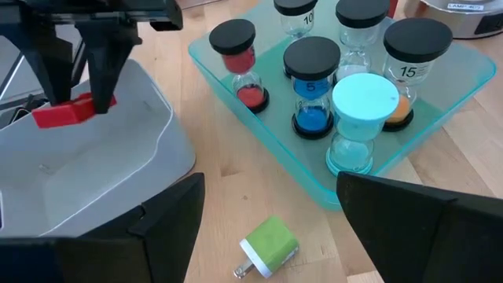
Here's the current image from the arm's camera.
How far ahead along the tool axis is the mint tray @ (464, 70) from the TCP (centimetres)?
14
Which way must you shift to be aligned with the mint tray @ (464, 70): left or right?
right
